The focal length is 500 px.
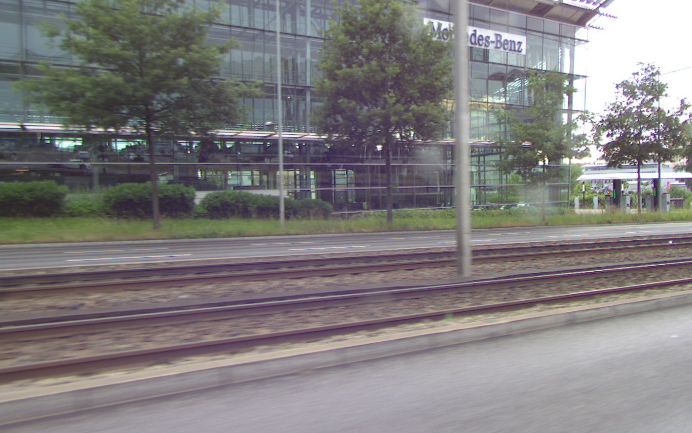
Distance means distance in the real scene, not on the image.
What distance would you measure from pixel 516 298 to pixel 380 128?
17025 millimetres

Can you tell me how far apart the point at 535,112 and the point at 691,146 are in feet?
73.7

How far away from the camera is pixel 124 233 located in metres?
19.4

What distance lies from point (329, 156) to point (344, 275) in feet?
101

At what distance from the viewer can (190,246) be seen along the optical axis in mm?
15650

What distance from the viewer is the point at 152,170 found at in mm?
20591

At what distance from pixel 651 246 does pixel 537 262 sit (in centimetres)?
566

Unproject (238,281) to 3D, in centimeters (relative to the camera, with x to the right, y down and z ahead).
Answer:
(-180, 103, 837)

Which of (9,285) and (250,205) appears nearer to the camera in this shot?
(9,285)

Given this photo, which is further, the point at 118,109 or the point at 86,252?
the point at 118,109

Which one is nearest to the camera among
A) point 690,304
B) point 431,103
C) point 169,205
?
point 690,304

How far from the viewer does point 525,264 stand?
1128 centimetres

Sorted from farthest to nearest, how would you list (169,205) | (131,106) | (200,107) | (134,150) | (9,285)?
(134,150)
(169,205)
(200,107)
(131,106)
(9,285)

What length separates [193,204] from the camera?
1087 inches

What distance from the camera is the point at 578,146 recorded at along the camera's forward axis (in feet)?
104

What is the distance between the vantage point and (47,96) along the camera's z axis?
1863 centimetres

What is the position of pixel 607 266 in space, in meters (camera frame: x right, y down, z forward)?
(5.67, 1.04, 10.95)

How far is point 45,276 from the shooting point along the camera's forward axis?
28.1 feet

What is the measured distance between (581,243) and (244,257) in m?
11.1

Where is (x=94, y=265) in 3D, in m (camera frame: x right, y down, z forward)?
(-4.89, 0.91, 9.69)

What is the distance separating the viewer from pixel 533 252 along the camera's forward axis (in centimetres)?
1285

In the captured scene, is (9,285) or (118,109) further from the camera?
(118,109)

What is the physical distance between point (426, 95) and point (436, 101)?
4168mm
